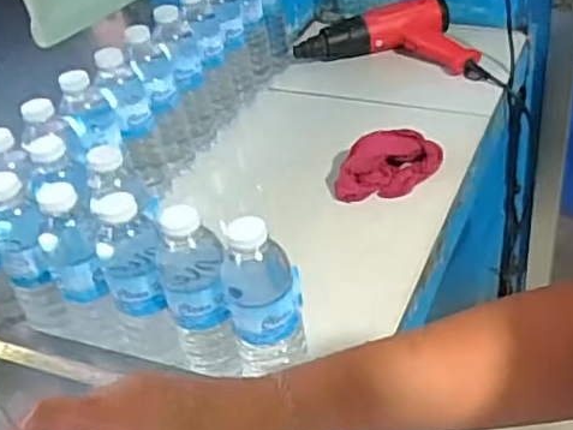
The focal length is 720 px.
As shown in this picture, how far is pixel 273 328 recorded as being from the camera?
1.989 feet

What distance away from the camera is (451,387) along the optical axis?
1.303 feet

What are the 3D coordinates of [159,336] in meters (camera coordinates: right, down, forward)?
(-0.120, 0.116, 0.699)

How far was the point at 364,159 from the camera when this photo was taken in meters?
0.915

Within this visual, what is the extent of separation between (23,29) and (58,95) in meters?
0.076

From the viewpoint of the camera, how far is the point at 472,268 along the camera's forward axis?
1547mm

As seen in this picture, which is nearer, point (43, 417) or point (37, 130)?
point (43, 417)

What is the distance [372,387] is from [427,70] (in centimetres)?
84.4

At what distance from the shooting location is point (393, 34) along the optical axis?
1203mm

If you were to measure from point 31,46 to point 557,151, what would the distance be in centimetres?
99.7

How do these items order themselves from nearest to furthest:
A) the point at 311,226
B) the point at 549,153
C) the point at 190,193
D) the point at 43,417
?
the point at 43,417 → the point at 311,226 → the point at 190,193 → the point at 549,153

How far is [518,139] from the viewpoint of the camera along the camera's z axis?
1.325 m

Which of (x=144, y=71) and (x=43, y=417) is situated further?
(x=144, y=71)

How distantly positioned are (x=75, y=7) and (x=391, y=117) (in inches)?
18.47

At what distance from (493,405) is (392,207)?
0.523m

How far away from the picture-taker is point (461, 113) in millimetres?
1065

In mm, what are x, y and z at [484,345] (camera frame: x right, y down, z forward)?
(113, 74, 400)

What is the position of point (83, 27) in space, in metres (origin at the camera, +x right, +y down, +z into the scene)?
(-0.236, -0.220, 0.884)

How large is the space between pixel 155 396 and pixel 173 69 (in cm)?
65.6

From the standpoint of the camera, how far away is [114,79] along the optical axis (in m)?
0.883

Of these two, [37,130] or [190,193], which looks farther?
[190,193]

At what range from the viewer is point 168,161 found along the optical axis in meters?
0.995

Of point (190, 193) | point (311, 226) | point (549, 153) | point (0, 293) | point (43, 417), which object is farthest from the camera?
point (549, 153)
